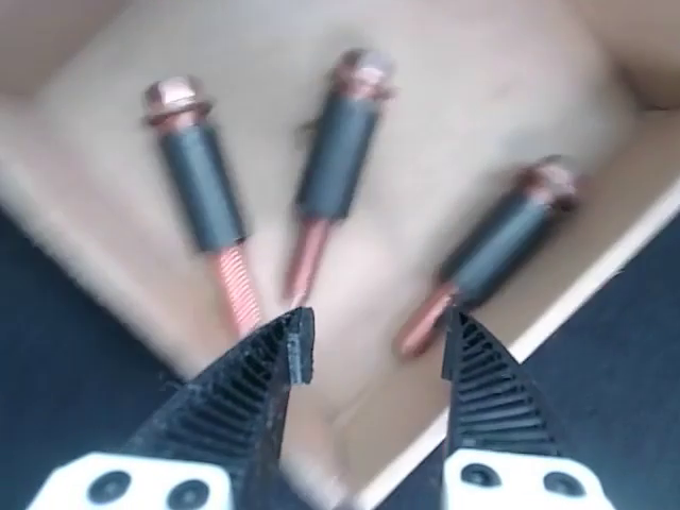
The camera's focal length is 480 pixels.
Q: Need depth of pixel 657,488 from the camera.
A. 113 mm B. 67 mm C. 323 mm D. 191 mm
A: D. 191 mm
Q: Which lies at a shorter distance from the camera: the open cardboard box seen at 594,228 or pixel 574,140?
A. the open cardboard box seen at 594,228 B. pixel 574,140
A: A. the open cardboard box seen at 594,228
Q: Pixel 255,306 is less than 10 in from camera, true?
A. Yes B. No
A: A. Yes
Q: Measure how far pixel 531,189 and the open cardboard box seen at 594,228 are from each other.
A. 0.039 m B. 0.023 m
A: B. 0.023 m
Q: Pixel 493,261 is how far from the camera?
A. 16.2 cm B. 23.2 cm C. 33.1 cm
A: A. 16.2 cm
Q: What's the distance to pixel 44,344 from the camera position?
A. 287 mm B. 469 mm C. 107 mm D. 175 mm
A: D. 175 mm
